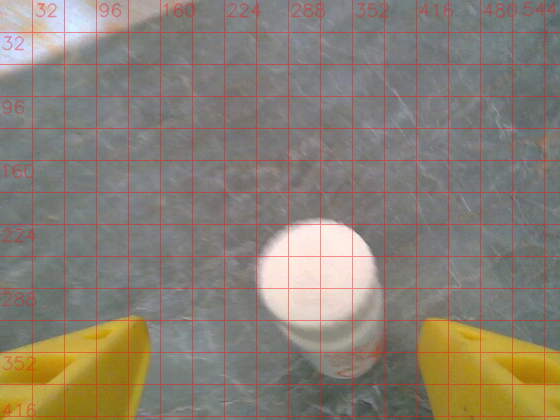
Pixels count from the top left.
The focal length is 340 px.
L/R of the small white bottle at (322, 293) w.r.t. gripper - Right.
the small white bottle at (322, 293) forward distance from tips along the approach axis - 1.9 cm.
